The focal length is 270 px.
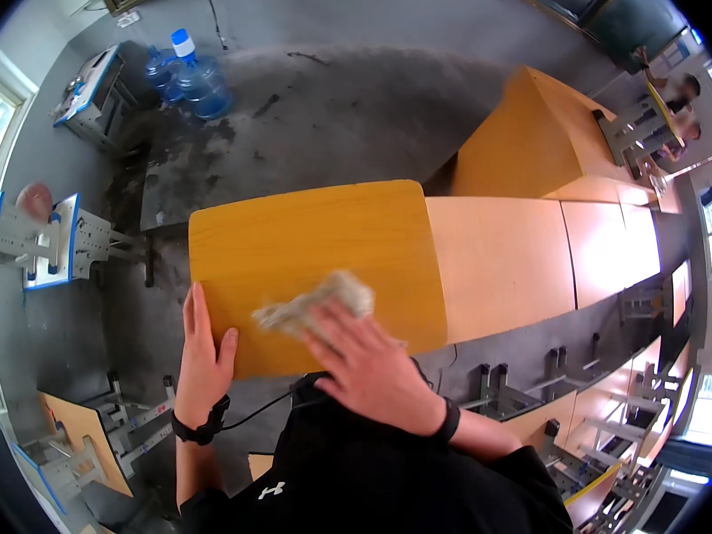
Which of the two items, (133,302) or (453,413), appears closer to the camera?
(453,413)

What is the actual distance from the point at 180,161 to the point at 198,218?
123.5cm

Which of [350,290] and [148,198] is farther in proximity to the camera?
[148,198]

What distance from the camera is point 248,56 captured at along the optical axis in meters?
1.317

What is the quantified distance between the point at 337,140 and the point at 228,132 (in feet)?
2.035

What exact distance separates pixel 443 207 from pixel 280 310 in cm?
64.8

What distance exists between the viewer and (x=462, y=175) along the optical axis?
1.240 meters

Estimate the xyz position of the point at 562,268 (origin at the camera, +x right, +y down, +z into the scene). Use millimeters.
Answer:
(814, 7, 852)

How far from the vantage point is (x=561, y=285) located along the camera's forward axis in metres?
0.841

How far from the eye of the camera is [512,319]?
808 mm

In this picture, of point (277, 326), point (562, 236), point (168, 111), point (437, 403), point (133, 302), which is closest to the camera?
point (437, 403)

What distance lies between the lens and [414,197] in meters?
0.360

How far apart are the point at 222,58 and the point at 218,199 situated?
3.238ft

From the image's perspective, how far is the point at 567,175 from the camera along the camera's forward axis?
2.227 ft

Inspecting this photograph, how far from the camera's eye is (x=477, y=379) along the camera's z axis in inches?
57.83

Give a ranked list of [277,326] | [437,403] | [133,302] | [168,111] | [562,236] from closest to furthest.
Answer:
1. [437,403]
2. [277,326]
3. [562,236]
4. [133,302]
5. [168,111]

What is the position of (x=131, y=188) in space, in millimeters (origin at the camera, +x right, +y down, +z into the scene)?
(-1511, -528, 1320)

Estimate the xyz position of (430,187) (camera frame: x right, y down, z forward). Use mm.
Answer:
(400, -422, 1383)

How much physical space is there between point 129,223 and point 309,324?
1776 mm

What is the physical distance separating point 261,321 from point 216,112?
1.485 meters

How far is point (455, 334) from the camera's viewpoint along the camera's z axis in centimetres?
79.7

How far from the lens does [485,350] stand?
1.441 meters
